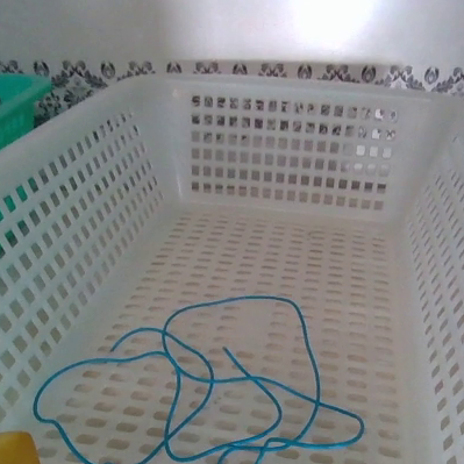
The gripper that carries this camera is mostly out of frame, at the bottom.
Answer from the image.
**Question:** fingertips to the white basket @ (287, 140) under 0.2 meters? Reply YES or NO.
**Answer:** NO

